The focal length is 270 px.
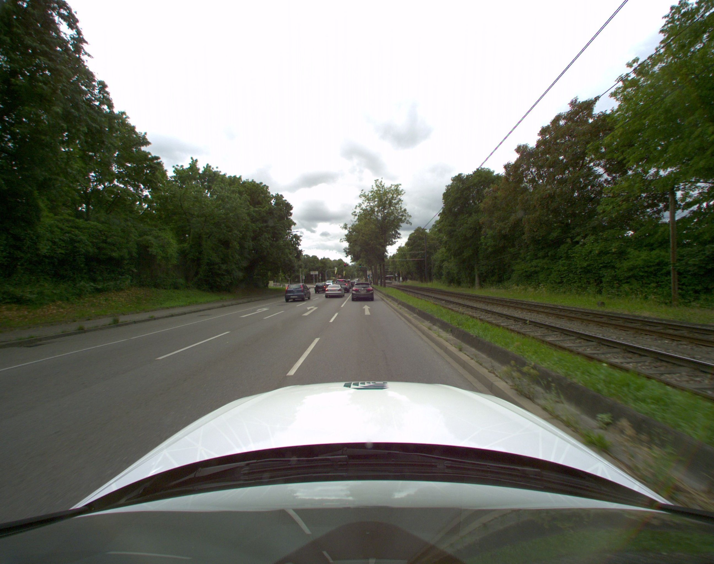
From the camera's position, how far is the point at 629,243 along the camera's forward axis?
17310 millimetres

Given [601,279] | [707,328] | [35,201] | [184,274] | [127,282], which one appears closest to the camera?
[707,328]

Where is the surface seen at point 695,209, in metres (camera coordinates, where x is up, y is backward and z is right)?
(3.30, -12.64, 15.81)

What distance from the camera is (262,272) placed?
45.6 meters

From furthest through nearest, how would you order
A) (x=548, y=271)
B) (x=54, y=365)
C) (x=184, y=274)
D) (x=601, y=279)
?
(x=184, y=274) → (x=548, y=271) → (x=601, y=279) → (x=54, y=365)

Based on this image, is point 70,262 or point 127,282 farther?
point 127,282

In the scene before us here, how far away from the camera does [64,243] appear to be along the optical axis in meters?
13.8

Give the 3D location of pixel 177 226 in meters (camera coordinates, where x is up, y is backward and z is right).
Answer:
(5.36, -26.99, -18.60)

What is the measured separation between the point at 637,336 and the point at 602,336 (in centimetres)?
82

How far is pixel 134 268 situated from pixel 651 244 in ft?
103

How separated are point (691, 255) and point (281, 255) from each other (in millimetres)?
32476

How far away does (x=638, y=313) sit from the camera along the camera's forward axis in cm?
1038

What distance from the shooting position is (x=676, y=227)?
11.8 metres

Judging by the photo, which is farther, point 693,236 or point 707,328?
point 693,236

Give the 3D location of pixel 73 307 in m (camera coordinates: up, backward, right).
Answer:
(-1.35, -13.31, -14.38)

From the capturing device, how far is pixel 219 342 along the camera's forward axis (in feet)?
23.0

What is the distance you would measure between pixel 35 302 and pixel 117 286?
502cm

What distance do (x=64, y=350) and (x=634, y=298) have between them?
2084cm

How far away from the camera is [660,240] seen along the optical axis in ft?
43.8

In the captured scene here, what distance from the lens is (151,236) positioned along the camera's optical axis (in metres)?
19.6

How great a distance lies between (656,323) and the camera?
884cm

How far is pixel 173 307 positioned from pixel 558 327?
21220 millimetres

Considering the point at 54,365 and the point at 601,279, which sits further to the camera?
the point at 601,279
